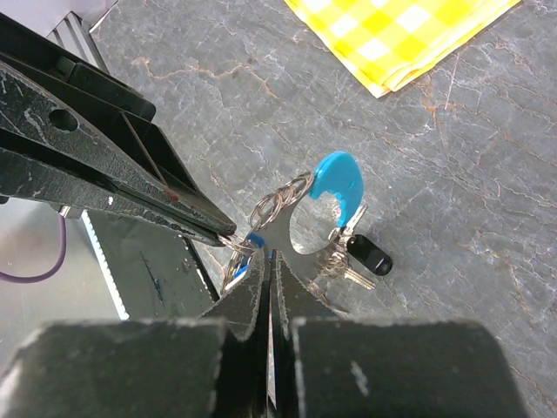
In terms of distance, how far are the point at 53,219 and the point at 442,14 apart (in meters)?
0.569

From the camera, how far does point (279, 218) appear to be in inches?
7.13

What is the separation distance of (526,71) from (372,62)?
13.9 centimetres

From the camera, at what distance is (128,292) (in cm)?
42.5

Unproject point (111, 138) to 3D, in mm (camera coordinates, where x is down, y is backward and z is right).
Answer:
(-34, -161, -78)

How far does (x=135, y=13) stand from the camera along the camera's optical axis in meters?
0.526

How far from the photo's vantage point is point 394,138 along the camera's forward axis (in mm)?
340

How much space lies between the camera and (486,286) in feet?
0.946

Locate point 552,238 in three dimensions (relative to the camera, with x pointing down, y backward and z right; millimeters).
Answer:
(23, -277, 227)

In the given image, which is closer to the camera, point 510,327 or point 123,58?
point 510,327

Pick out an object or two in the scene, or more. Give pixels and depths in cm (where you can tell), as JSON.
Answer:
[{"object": "black-tagged key", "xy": [370, 254], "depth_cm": 31.5}, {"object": "keyring", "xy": [300, 236]}]

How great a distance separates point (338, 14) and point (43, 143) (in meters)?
0.361

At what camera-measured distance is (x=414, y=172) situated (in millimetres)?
327

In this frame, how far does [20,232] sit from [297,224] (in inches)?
17.97

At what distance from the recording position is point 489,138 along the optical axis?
308 millimetres

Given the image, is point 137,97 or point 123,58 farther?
point 123,58

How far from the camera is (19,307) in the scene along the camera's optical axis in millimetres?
497

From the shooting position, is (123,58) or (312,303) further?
(123,58)
